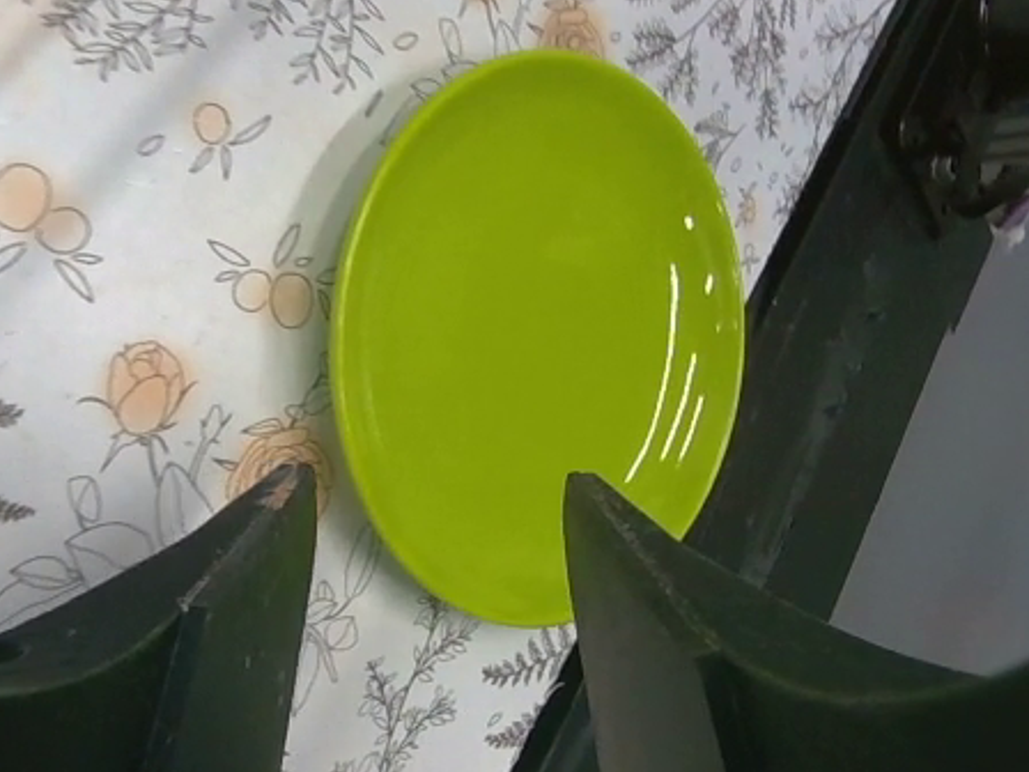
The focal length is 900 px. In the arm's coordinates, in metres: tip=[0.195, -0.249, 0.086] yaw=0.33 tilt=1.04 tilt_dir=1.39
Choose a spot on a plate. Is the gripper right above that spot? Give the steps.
Plate: pixel (538, 325)
Spot straight below the gripper: (248, 453)
Error right in the image ≈ 0.083 m
Error up in the image ≈ 0.031 m
Image right, in the arm's axes = (cos(yaw), sin(yaw)) = (cos(0.33), sin(0.33)) = (0.946, 0.324)
Image up, in the arm's axes = (-sin(yaw), cos(yaw)) = (-0.324, 0.946)
Move = error right × image right + error up × image up = 0.083 × (0.946, 0.324) + 0.031 × (-0.324, 0.946) = (0.068, 0.056) m
Goal = tip + move = (0.195, -0.249) + (0.068, 0.056) = (0.263, -0.193) m
Distance to move = √(0.068² + 0.056²) = 0.088 m
Lined up (within 0.02 m)? 0.088 ≥ 0.02, so no
